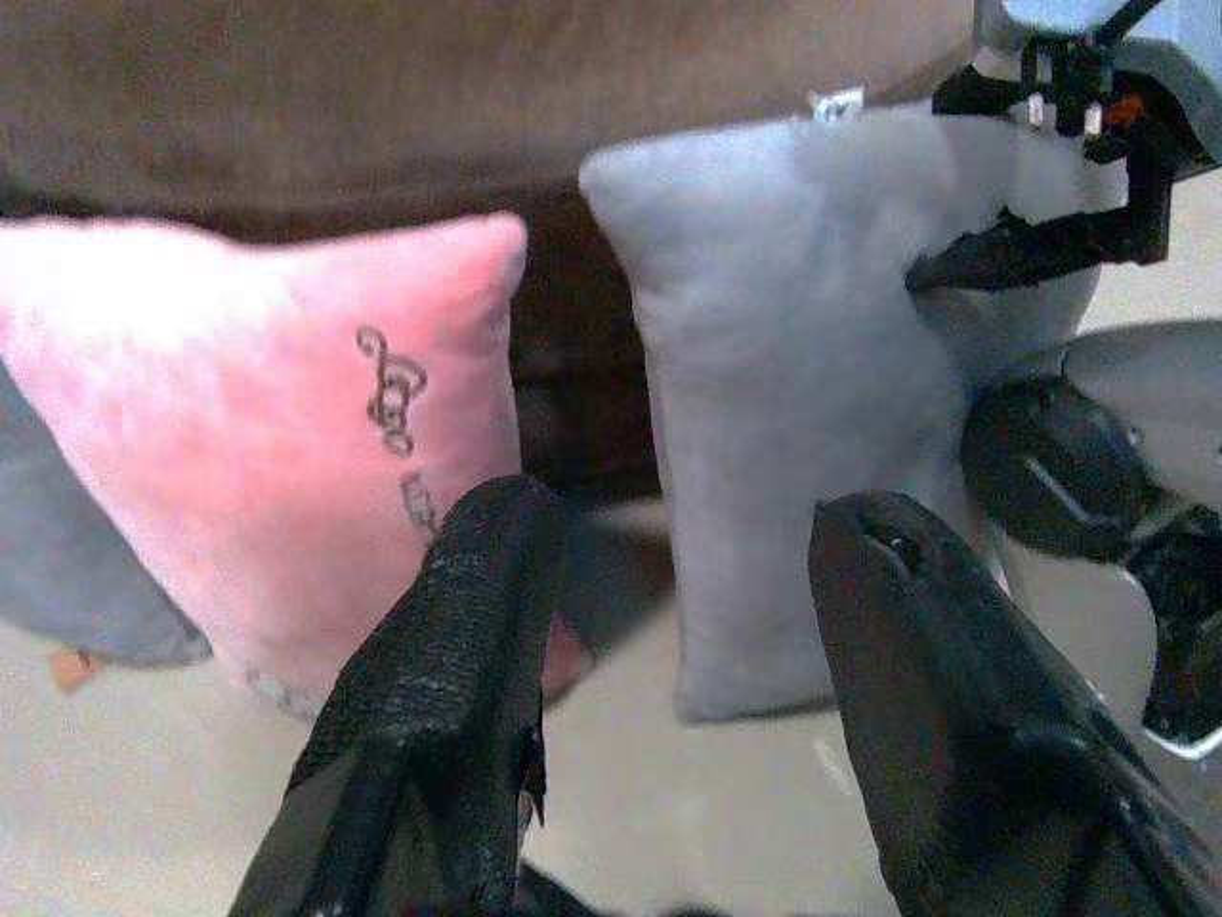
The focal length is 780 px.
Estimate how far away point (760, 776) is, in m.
0.555
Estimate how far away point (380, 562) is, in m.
0.396
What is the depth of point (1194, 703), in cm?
36.9
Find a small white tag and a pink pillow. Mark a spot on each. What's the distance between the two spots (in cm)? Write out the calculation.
Small white tag: at (837, 106), depth ≈ 32.1 cm
Pink pillow: at (277, 415), depth ≈ 34.3 cm
Offset across the image ≈ 27.4 cm
Depth offset = 34.3 − 32.1 = 2.2 cm
Total distance = √(offset across the image² + depth offset²) = √(27.4² + 2.2²) = 27.5 cm
